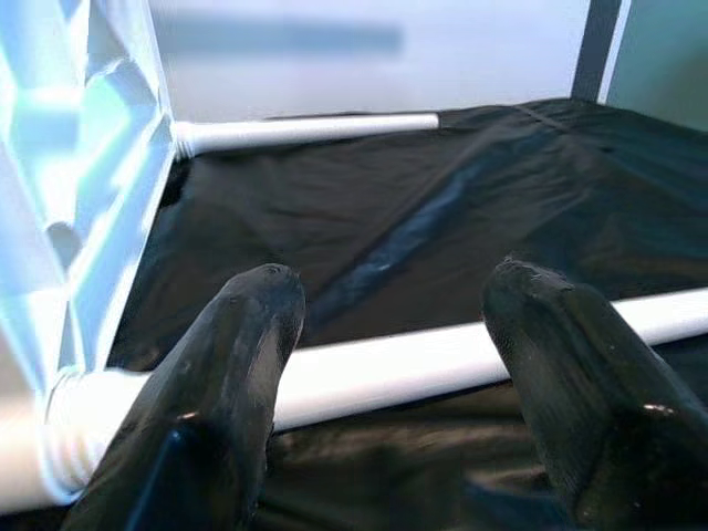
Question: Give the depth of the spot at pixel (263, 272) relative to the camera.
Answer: 0.094 m

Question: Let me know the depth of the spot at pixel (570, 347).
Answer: 0.067 m

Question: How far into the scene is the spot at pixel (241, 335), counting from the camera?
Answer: 0.069 m

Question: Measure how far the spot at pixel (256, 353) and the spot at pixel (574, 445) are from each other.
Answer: 0.050 m

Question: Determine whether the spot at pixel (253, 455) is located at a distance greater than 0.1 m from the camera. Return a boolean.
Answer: false

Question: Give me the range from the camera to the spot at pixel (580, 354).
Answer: 0.065 m

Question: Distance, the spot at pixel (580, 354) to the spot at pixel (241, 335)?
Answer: 0.051 m

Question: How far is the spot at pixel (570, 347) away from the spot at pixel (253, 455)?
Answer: 0.050 m

